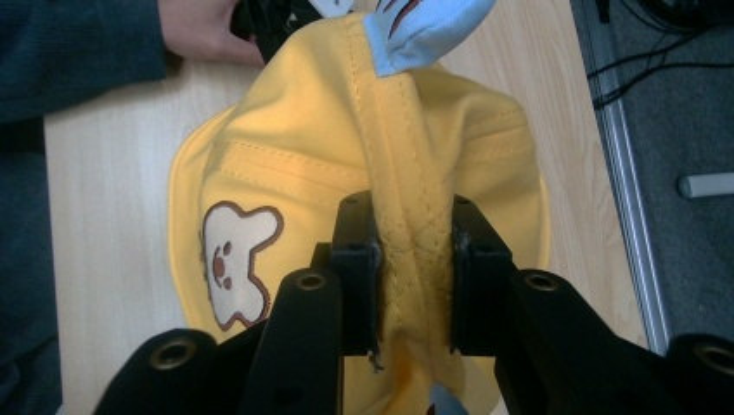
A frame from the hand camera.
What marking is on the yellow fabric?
A bear face patch
Tell me how far into the scene the hat @ (286,173) sits, measured from the camera.
12.6cm.
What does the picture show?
A black gripper pinches a yellow fabric hat with a bear patch and light blue attachments on a light wooden table, with a person's hand nearby.
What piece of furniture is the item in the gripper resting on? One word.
Table
